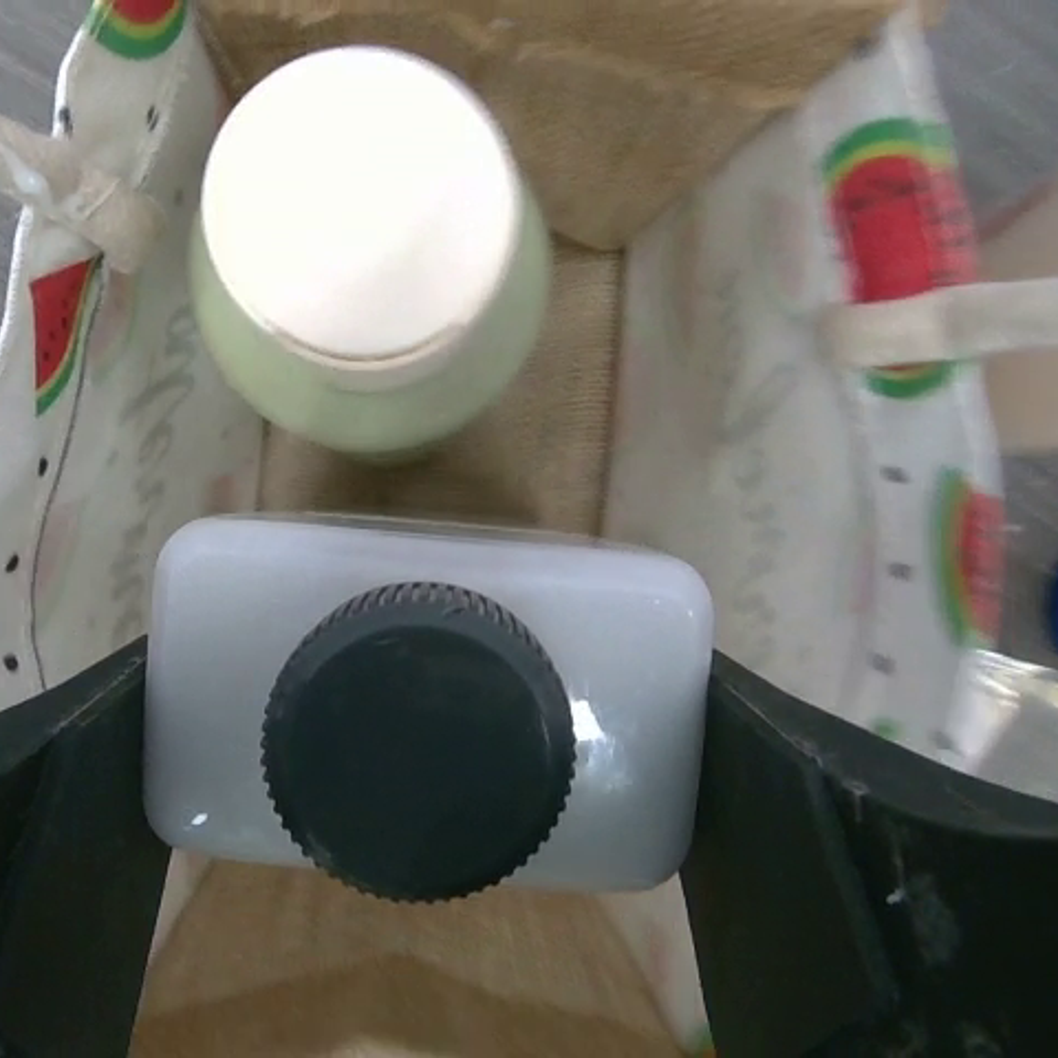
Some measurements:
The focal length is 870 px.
<question>Find the true width of the white bottle located at (426, 710). Measure in centimetres. Reply in plain English.</question>
<answer>roughly 4.6 centimeters</answer>
<question>How much is the distance from the white bottle located at (426, 710) to the cream-capped bottle located at (371, 247) (centimetres)? Reply in plain English.</question>
<answer>approx 7.1 centimeters</answer>
<question>Roughly how long would you say the white bottle located at (426, 710) is (centimetres)? Reply in plain English.</question>
<answer>It's 7.2 centimeters long.</answer>
<question>In terms of distance to the camera, which is greater: the white bottle located at (426, 710) or the canvas bag located at (752, 435)? Reply in plain English.</question>
<answer>That would be the canvas bag.</answer>
